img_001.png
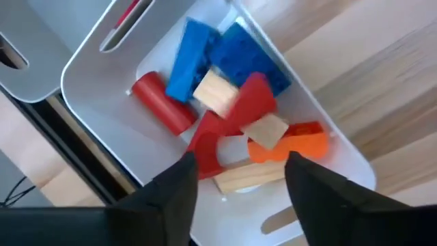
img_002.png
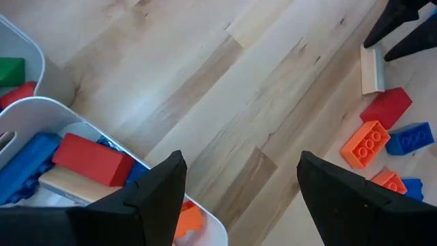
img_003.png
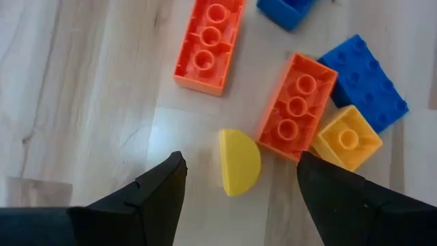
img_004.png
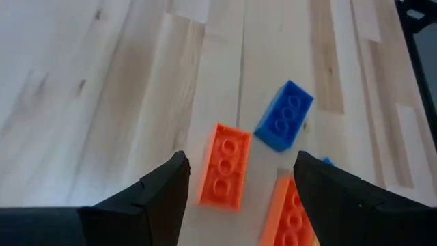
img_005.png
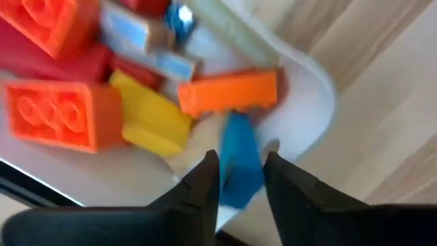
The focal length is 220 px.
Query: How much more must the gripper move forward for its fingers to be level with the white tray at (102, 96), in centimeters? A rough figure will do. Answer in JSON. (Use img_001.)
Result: {"value_cm": 8}
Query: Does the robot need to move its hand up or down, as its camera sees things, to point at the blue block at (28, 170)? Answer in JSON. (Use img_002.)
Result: {"value": "down"}
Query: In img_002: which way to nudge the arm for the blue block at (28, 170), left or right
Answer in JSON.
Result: {"value": "left"}
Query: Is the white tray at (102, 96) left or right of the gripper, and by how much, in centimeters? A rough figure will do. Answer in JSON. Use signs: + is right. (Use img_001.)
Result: {"right_cm": -10}
